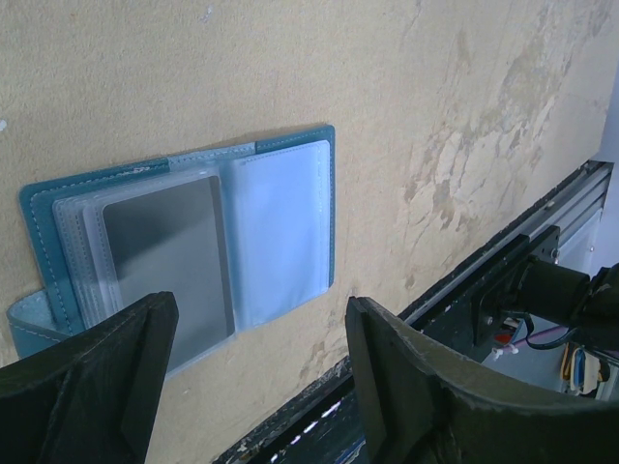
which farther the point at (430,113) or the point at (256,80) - The point at (430,113).
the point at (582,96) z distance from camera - 50.5cm.
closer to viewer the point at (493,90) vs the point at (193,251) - The point at (193,251).
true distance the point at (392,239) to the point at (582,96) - 35.9cm.
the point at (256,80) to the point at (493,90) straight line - 24.4cm.
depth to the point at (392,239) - 31.5cm.
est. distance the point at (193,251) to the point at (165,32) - 9.0cm.
